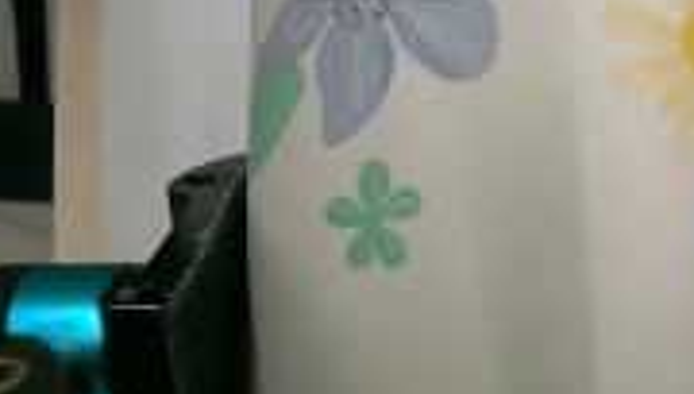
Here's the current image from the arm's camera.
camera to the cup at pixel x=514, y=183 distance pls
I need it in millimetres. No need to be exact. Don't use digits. Sixty-eight millimetres.
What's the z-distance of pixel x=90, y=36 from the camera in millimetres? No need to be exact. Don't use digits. Two hundred fifty-three millimetres.
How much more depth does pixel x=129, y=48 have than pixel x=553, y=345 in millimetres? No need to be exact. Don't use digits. One hundred eighty-two millimetres.
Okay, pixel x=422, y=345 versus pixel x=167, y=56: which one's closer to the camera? Pixel x=422, y=345.
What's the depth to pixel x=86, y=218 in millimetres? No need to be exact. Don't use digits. Two hundred twenty-one millimetres.
